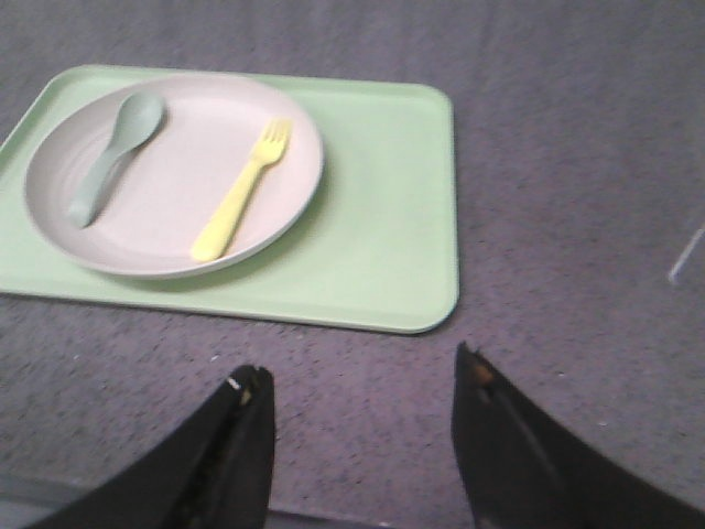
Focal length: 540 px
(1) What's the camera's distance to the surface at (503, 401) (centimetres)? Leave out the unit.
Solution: 9.1
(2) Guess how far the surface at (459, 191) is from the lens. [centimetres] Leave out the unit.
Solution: 43.9
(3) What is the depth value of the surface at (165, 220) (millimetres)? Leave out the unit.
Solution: 417
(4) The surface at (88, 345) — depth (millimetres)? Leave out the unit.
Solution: 358
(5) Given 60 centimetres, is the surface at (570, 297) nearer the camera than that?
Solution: Yes
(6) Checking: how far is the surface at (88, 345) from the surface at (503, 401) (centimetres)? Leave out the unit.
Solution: 33.4
